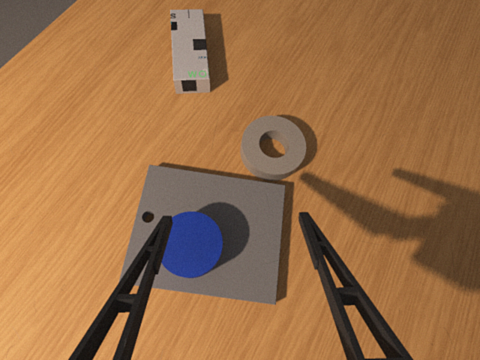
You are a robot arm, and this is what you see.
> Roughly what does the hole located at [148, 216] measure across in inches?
0.4 inches
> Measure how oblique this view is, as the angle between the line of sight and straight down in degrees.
20 degrees
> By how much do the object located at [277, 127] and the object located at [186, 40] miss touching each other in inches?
2.6 inches
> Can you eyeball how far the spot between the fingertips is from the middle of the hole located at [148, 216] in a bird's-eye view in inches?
3.1 inches
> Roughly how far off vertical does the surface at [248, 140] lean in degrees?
90 degrees
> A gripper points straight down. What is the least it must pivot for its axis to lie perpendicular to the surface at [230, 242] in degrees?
0 degrees
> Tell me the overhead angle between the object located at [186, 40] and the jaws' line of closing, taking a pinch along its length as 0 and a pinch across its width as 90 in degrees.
85 degrees
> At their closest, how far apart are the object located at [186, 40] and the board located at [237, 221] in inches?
3.8 inches
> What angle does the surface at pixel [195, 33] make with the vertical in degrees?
90 degrees
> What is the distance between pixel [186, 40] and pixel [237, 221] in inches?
8.5 inches
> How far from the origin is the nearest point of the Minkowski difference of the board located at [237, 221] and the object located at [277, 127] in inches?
0.3 inches
